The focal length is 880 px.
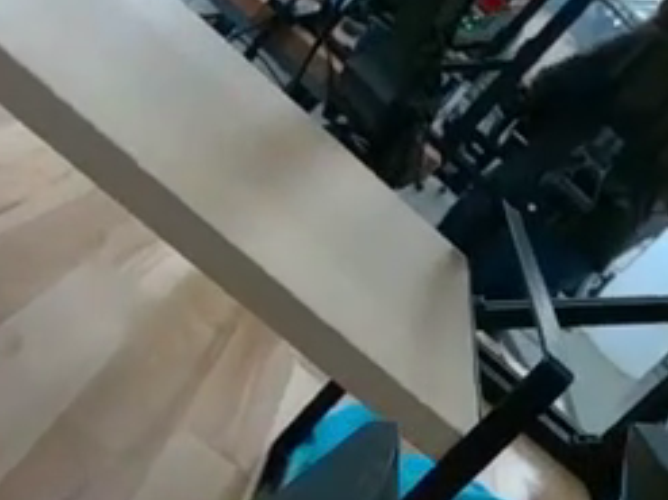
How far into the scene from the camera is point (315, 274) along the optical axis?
25.2 centimetres

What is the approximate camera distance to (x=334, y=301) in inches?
9.65

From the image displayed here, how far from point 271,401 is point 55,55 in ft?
0.938

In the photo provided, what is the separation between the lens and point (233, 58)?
15.28 inches

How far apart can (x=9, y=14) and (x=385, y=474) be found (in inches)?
7.74

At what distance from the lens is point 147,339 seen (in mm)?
451

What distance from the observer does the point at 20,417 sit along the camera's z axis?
0.343m

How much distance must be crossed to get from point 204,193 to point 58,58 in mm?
51

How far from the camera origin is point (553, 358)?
0.728ft

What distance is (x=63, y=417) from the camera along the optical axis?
0.360 meters

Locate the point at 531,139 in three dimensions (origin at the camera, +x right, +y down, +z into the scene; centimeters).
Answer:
(17.7, -9.8, 77.3)

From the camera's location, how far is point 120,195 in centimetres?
22.7

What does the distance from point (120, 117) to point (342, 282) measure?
0.247ft

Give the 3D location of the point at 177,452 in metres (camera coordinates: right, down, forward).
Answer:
(-0.068, 0.091, 0.395)

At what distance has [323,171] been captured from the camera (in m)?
0.344

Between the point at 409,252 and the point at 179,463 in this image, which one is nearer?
the point at 409,252

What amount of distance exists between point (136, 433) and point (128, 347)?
0.191 feet

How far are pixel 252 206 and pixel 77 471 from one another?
0.148 meters

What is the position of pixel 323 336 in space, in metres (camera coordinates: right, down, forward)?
(-0.002, 0.023, 0.231)
